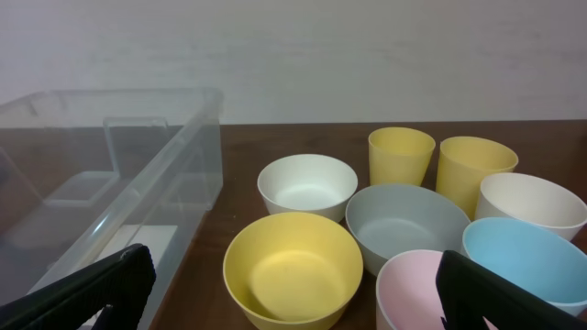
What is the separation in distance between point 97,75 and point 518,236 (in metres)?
0.704

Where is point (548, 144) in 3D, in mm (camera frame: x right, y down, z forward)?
(446, -33, 509)

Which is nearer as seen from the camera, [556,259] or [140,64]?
[556,259]

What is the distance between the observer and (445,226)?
31.3cm

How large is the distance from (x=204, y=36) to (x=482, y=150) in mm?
478

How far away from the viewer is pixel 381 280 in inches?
7.44

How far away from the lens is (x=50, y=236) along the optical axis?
0.353 metres

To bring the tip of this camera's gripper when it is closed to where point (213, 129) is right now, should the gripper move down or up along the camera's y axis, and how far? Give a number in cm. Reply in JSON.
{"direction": "up", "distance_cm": 7.7}

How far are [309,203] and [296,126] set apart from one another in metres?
0.257

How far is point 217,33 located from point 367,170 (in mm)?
358

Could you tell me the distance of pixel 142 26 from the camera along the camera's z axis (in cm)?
53.4

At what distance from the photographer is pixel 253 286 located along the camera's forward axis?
0.914 ft

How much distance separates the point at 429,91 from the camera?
58.1 centimetres

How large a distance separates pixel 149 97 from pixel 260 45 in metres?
0.238

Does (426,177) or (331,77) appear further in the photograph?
(331,77)

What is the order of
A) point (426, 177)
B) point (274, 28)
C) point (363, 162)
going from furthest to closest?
1. point (274, 28)
2. point (363, 162)
3. point (426, 177)

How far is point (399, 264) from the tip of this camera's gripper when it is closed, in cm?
13.6

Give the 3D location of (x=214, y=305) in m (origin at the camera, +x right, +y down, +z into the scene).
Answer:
(-0.069, 0.129, 0.268)

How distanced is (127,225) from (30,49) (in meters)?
0.605

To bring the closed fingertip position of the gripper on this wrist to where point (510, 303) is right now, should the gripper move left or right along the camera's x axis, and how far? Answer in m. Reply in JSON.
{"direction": "right", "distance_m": 0.048}

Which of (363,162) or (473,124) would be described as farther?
(473,124)

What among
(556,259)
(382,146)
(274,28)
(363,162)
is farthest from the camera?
(274,28)

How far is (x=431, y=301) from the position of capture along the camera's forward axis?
0.718 feet

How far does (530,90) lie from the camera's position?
0.571m

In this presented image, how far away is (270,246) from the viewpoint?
0.302 m

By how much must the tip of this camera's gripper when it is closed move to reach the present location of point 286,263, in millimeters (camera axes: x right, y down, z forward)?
(-4, 67, 208)

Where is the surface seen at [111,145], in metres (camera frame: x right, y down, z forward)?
(-0.260, -0.027, 0.428)
